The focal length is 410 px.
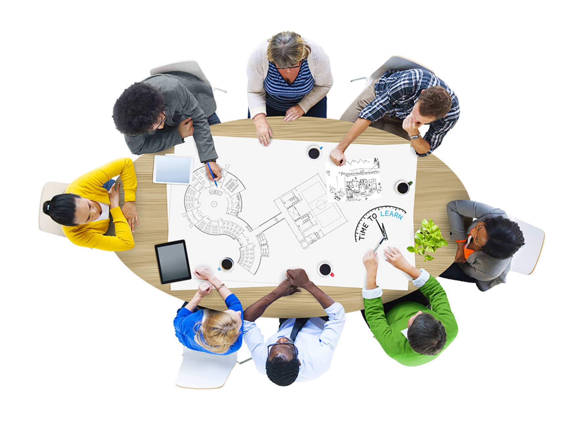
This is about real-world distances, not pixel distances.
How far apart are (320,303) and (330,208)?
2.05ft

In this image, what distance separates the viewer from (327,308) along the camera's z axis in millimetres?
2658

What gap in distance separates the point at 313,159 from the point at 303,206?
12.6 inches

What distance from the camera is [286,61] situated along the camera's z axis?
2383mm

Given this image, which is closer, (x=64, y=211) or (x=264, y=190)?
(x=64, y=211)

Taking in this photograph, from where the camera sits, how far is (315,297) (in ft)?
8.74

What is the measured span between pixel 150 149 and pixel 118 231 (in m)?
0.57

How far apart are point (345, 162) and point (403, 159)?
39 cm

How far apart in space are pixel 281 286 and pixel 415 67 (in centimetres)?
172

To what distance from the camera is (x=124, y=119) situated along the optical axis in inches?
90.6

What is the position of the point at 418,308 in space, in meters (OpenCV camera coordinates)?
(0.88, 0.63, 2.72)

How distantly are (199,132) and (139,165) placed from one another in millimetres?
463

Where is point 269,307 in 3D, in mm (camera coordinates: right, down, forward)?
(-100, 620, 2705)

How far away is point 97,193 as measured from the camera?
2.59 metres

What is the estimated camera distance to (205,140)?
2688 millimetres

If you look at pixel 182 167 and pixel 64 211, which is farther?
pixel 182 167

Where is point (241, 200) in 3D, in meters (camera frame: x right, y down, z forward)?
(-0.29, -0.08, 2.73)

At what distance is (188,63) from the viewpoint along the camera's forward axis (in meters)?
2.78

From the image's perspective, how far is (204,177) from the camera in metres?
2.74

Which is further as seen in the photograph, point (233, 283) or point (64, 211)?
point (233, 283)

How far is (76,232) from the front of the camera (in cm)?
253
